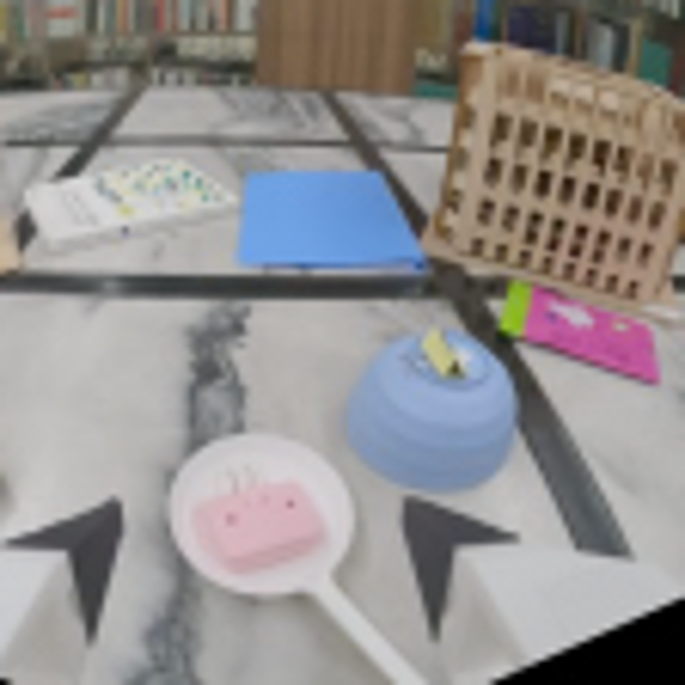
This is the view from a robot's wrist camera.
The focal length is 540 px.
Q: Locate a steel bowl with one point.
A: I can't find the steel bowl in this picture.
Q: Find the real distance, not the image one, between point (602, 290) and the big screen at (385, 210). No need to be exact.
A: No big screen in view, so I can't say.
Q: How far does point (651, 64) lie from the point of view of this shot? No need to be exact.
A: 2.27 meters
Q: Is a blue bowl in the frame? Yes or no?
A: Yes
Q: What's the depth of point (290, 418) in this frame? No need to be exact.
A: 0.44 meters
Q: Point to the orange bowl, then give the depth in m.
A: There isn't an orange bowl in this view.
